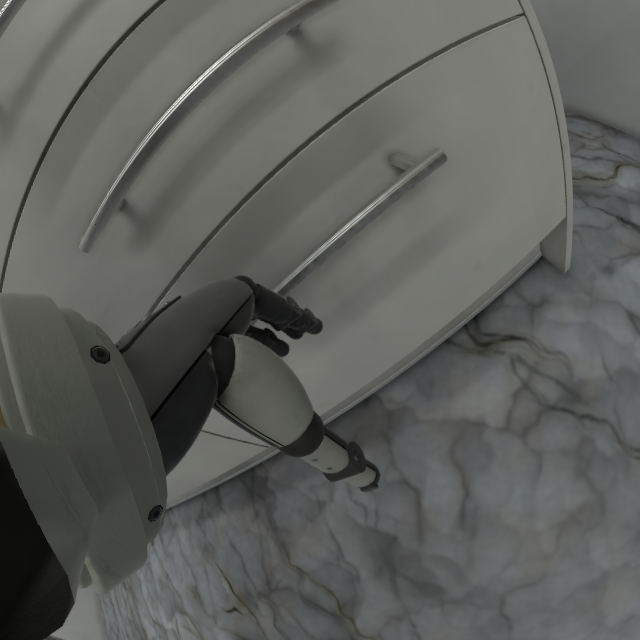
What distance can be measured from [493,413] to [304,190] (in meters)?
0.429

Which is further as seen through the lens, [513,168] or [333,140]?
[513,168]

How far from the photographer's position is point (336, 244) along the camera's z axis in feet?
0.584

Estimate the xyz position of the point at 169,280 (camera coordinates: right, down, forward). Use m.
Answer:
(-0.119, -0.031, 0.203)

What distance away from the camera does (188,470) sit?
1.440 ft

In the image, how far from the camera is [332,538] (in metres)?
0.438

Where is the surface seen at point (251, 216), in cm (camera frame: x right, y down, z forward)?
(-4.9, -7.4, 19.2)

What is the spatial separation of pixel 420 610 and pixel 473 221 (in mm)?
579

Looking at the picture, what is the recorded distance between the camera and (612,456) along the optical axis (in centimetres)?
22.2

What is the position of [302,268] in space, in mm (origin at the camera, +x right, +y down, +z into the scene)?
(-11, -34, 184)

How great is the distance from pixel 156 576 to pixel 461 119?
145.5 cm

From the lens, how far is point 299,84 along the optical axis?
13.7 centimetres

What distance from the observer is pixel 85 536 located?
0.013 meters

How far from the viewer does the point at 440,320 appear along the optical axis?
0.346 m

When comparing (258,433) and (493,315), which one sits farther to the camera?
(493,315)

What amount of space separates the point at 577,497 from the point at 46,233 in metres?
0.668

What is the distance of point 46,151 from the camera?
105 millimetres

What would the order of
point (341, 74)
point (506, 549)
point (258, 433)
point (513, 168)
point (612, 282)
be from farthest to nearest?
point (612, 282), point (506, 549), point (513, 168), point (341, 74), point (258, 433)

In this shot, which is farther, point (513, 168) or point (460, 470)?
point (460, 470)

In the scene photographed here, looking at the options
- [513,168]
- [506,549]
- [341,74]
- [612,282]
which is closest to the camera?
[341,74]

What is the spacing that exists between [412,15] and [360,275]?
23.0 cm

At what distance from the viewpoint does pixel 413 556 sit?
1.114ft

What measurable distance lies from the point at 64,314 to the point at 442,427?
504mm
